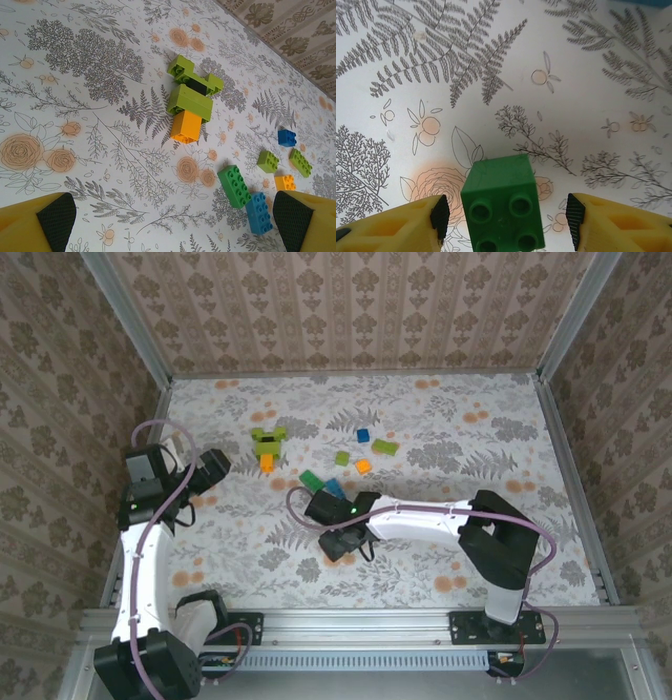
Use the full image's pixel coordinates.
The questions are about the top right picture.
fingertip-to-dark green square studded brick at (x=501, y=205) distance:
10 mm
